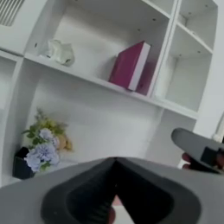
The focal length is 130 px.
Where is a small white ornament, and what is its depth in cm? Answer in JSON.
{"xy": [58, 51], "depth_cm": 43.1}
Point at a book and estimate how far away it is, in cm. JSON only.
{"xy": [131, 66], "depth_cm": 41.2}
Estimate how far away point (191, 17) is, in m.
0.692
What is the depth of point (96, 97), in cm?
62.6
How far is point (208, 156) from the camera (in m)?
0.125
